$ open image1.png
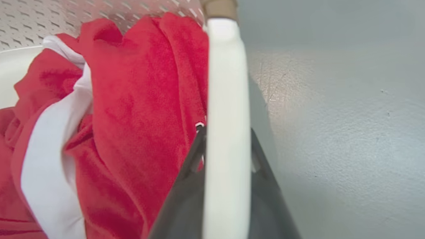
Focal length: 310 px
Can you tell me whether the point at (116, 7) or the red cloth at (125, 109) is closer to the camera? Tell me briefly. the red cloth at (125, 109)
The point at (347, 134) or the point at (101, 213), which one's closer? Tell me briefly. The point at (101, 213) sits closer.
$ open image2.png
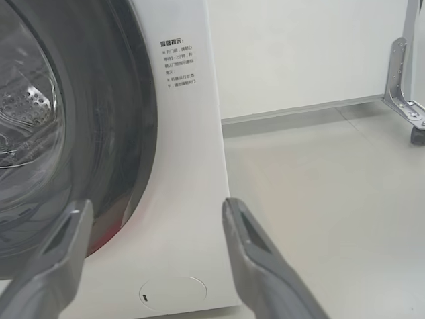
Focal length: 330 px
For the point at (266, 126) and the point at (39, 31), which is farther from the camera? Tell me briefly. The point at (266, 126) lies farther out.
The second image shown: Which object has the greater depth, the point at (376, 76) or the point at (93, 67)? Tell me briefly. The point at (376, 76).
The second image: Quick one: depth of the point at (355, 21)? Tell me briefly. 98.1 cm from the camera.
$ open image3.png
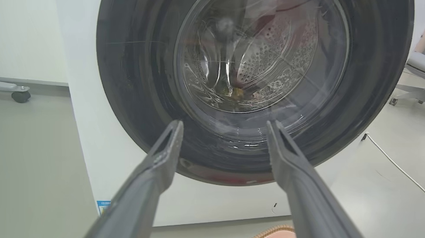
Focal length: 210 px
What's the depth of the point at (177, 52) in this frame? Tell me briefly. Roughly 34.0 cm.
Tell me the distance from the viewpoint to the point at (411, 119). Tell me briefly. The depth is 168.9 cm.
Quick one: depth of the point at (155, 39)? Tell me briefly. Close to 30.9 cm.
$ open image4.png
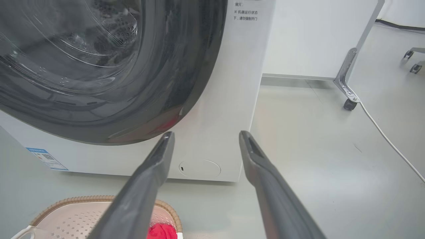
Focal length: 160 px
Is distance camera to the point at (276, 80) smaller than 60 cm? no
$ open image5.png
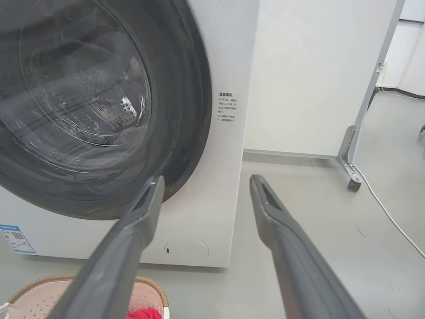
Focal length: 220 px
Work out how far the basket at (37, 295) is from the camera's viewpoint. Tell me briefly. It's 39.2 cm away.
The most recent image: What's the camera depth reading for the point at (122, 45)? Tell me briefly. Approximately 36.2 cm.
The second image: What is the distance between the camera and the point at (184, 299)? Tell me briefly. Its depth is about 56.3 cm.
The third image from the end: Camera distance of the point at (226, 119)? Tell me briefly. That's 43.5 cm.
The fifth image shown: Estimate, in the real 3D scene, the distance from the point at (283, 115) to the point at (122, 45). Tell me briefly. About 80.5 cm, straight-line.
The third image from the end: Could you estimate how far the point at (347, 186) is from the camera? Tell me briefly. It's about 87.2 cm away.
